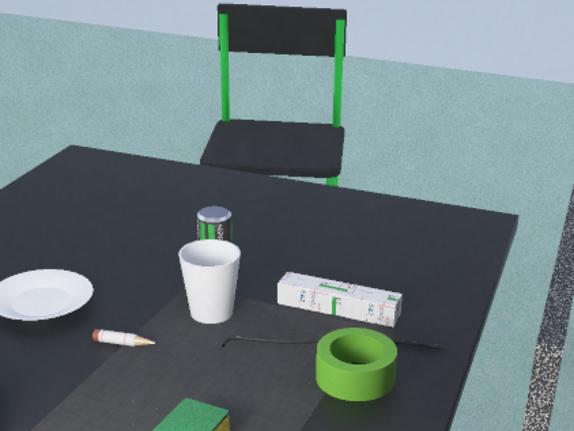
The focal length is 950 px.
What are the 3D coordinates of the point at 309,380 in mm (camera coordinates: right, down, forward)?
(31, 229, 1315)

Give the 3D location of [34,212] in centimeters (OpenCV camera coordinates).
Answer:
(-46.6, -0.3, 179.7)

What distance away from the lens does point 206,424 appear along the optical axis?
116.8 centimetres

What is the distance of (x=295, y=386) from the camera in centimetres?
130.0

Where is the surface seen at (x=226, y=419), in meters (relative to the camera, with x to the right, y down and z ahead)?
(-0.077, 0.257, 1.191)

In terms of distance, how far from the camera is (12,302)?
4.900 ft

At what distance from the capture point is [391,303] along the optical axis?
4.707 ft

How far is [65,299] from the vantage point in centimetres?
150.2

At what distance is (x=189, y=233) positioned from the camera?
5.672 feet

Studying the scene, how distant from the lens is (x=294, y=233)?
1.734 metres

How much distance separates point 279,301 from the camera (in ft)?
4.926

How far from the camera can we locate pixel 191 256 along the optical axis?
57.63 inches
